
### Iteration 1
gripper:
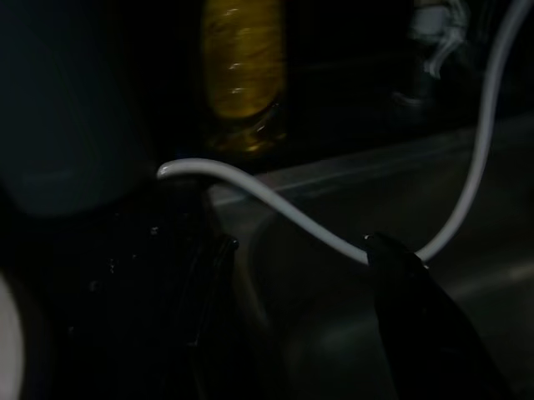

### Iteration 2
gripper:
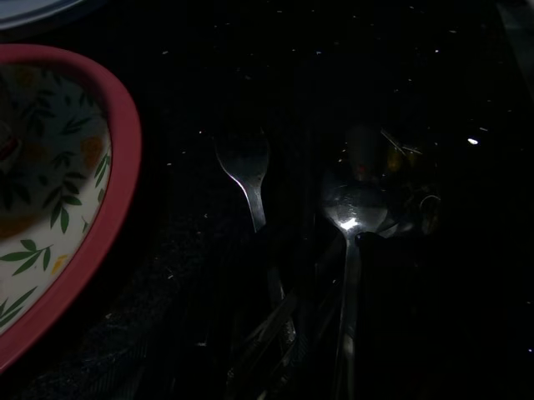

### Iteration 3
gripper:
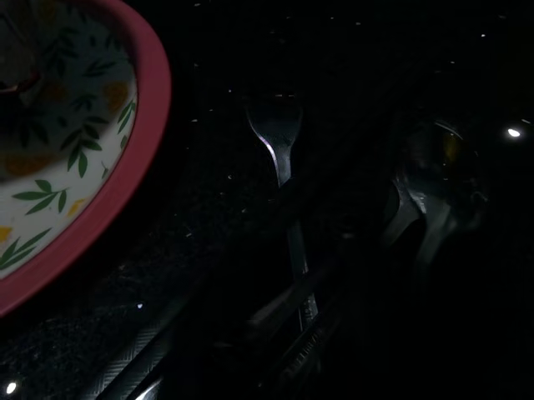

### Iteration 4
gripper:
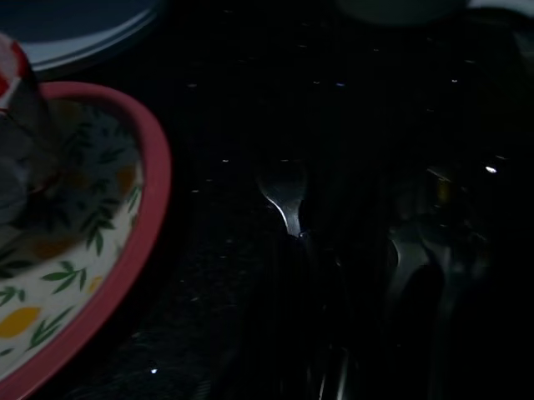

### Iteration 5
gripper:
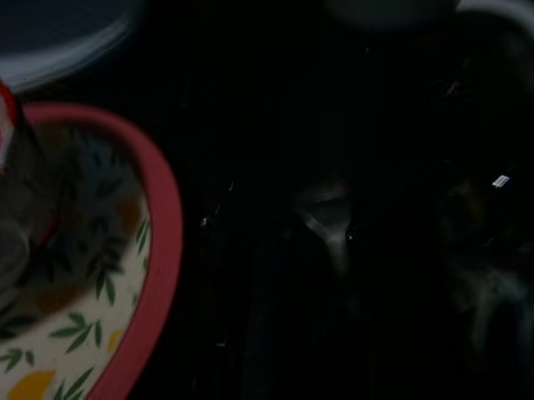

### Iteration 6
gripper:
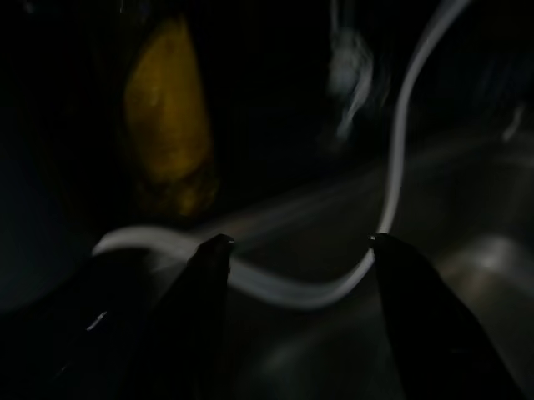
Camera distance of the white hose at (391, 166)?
39.3 centimetres

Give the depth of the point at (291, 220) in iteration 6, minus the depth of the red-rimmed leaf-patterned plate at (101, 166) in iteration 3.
22.4 centimetres

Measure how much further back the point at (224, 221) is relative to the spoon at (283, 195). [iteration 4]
2.7 centimetres

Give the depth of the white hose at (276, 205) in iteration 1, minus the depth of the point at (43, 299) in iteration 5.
13.9 centimetres

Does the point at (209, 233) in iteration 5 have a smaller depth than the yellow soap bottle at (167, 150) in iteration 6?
yes

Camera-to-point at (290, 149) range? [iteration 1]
33.4 centimetres

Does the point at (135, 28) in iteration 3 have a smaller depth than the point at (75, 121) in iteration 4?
yes

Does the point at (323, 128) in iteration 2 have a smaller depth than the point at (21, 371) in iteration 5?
no

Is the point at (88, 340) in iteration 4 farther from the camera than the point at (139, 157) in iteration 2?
no

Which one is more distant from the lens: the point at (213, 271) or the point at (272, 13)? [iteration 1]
the point at (272, 13)

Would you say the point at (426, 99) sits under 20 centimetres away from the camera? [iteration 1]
no

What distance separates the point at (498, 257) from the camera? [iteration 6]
51.3 centimetres

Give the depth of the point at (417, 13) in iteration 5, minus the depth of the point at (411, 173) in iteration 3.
14.4 centimetres

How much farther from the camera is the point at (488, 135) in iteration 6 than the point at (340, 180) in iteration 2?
34.0 centimetres

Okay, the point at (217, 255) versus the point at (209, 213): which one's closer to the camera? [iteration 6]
the point at (217, 255)

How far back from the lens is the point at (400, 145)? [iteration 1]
35.2 centimetres

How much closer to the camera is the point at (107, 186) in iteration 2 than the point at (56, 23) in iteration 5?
8.8 centimetres

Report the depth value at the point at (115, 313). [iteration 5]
14.3 centimetres

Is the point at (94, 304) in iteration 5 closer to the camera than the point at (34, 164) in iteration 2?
yes

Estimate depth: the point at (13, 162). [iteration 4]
13.4 centimetres

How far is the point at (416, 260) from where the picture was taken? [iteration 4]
12.3 centimetres

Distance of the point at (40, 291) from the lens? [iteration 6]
24.8 centimetres

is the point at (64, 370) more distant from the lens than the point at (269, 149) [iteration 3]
no

